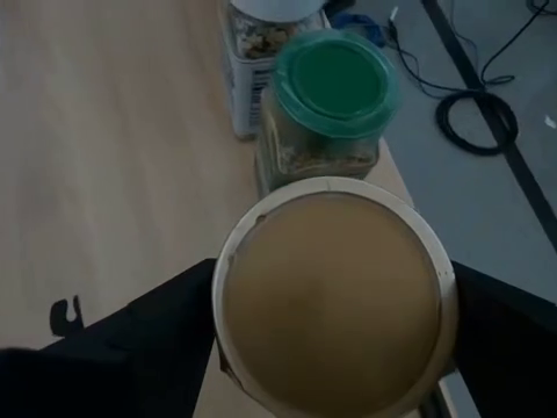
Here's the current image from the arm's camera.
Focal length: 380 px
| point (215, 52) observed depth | 10 inches |
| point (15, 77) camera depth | 16 inches |
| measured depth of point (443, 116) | 54 inches |
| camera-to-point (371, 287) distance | 4 inches |
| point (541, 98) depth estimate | 57 inches |
